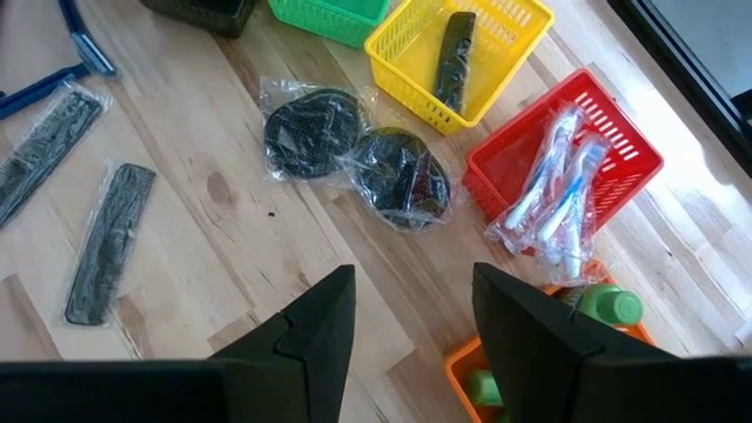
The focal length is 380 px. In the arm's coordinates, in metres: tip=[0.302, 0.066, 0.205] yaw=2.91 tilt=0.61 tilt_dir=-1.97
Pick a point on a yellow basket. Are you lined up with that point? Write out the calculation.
Yellow basket: pixel (458, 53)
Going straight down, the gripper lands at: (366, 297)
Offset right in the picture ≈ 0.087 m
Offset up in the picture ≈ 0.229 m
Picture right, in the arm's axes = (cos(yaw), sin(yaw)) = (cos(2.91), sin(2.91)) = (-0.973, 0.230)
Picture up, in the arm's axes = (-sin(yaw), cos(yaw)) = (-0.230, -0.973)
Move = offset right × picture right + offset up × picture up = 0.087 × (-0.973, 0.230) + 0.229 × (-0.230, -0.973) = (-0.137, -0.203) m
Goal = tip + move = (0.302, 0.066) + (-0.137, -0.203) = (0.165, -0.137) m
Length of the move = √((-0.137)² + (-0.203)²) = 0.245 m
Lined up (within 0.02 m)? 0.245 ≥ 0.02, so no
